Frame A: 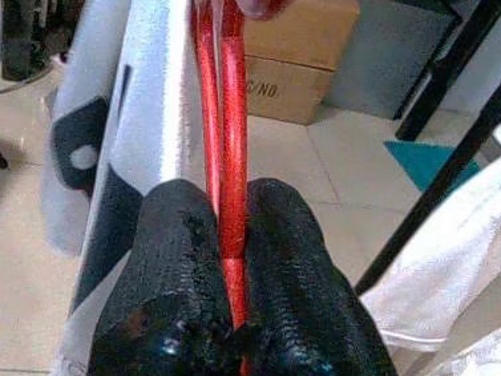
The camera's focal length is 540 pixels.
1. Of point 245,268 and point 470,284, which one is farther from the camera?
point 470,284
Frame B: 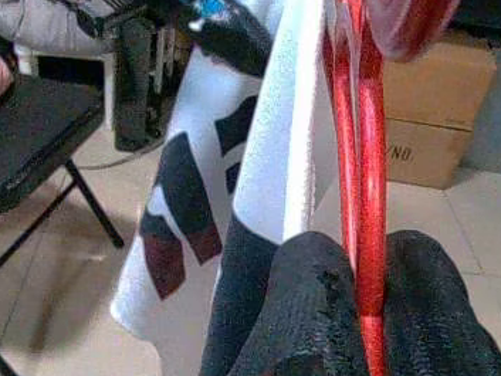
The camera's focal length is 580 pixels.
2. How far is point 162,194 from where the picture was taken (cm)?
33 cm
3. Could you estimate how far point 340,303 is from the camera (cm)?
7 cm
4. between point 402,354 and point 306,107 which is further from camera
point 306,107
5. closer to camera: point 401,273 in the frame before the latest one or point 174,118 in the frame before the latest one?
point 174,118 in the frame before the latest one
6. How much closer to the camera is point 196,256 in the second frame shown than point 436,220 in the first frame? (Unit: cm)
22 cm
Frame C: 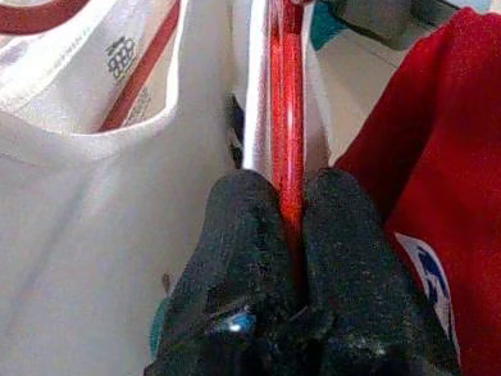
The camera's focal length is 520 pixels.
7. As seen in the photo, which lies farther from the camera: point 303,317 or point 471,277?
point 471,277
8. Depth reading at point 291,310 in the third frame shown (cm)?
6 cm
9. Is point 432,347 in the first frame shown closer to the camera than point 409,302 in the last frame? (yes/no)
no
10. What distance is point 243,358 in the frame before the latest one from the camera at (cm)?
7 cm
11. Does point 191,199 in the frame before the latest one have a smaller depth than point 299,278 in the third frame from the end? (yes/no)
no
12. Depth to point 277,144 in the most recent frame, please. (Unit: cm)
10 cm
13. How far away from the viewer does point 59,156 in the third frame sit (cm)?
16 cm
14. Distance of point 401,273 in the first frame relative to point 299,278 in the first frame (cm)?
52 cm
